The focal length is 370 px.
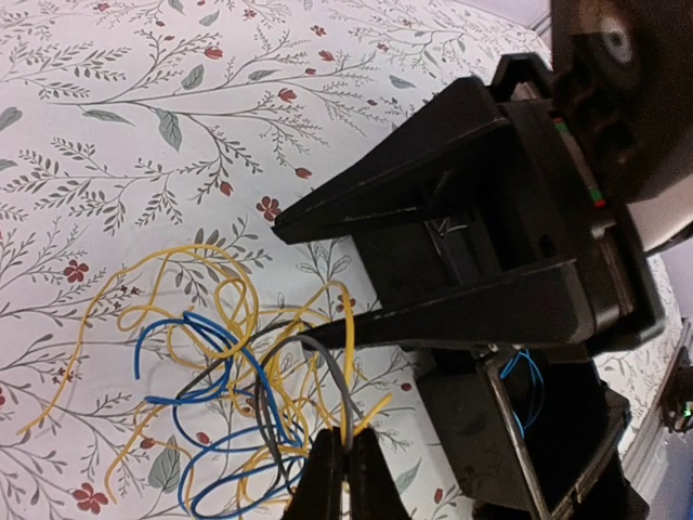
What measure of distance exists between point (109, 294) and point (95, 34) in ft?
0.73

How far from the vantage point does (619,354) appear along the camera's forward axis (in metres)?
0.36

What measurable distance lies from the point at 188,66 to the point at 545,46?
0.74m

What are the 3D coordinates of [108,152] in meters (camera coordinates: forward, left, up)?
(0.201, 0.152, 0.067)

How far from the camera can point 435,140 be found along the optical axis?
10.1cm

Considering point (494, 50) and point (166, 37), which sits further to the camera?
point (494, 50)

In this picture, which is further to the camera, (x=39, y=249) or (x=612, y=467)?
(x=612, y=467)

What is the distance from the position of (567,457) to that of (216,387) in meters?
0.23

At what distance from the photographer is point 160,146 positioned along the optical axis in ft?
0.71

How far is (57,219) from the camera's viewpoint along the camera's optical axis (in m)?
0.17

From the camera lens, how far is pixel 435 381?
0.21 m

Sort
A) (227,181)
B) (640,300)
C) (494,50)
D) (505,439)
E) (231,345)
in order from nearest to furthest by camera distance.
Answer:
1. (640,300)
2. (505,439)
3. (231,345)
4. (227,181)
5. (494,50)

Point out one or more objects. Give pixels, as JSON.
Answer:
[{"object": "cables", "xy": [217, 368]}]

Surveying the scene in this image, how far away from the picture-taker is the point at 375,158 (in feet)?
0.35

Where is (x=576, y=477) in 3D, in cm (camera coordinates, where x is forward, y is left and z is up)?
(17.2, -14.8, -14.0)

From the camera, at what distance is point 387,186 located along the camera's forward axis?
112 mm

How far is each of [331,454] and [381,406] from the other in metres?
0.14

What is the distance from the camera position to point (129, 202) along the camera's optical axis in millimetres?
198
